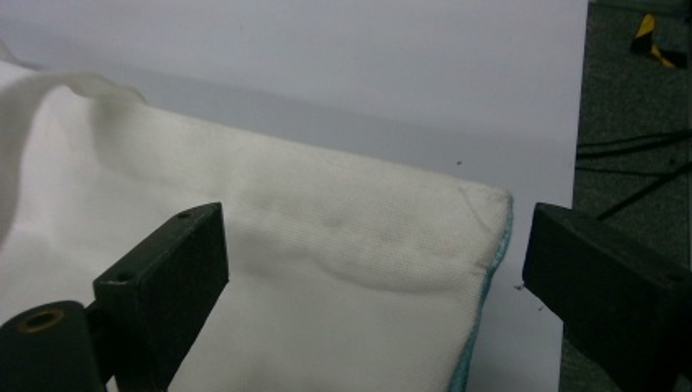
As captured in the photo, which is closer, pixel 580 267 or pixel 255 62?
pixel 580 267

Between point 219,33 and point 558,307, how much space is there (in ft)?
0.71

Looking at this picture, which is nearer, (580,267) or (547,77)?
(580,267)

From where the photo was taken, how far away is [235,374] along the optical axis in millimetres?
154

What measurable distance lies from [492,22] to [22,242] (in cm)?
27.7

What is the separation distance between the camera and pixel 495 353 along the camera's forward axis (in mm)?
151

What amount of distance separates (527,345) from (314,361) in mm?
92

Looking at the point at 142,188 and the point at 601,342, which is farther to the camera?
the point at 142,188

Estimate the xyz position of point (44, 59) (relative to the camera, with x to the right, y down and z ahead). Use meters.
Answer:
(-0.181, -0.082, 0.212)

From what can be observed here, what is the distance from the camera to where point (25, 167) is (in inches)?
7.44

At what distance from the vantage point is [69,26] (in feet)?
0.72

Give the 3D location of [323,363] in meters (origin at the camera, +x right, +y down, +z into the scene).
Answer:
(-0.009, 0.071, 0.151)

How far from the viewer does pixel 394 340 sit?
0.488 feet

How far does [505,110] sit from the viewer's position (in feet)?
0.61

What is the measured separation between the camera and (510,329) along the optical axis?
154 millimetres

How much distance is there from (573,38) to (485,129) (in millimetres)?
78

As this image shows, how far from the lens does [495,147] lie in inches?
7.05
